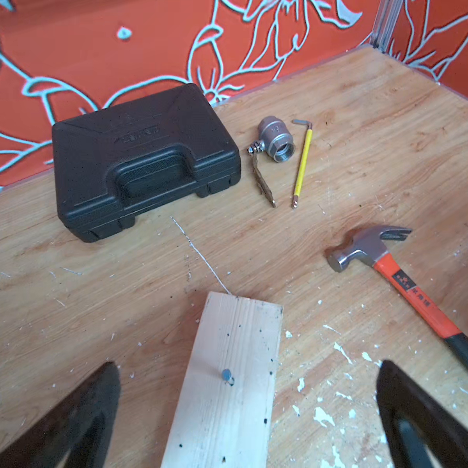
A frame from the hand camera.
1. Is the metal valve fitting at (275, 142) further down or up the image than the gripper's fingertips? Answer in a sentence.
In the image, the metal valve fitting at (275, 142) appears further up.
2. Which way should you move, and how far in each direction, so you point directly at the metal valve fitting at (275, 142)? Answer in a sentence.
Move 42 millimeters to the right and 16 millimeters up to align with the metal valve fitting at (275, 142).
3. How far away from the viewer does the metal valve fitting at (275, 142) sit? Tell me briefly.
Approximately 390 millimeters.
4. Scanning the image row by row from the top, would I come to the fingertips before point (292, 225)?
No.
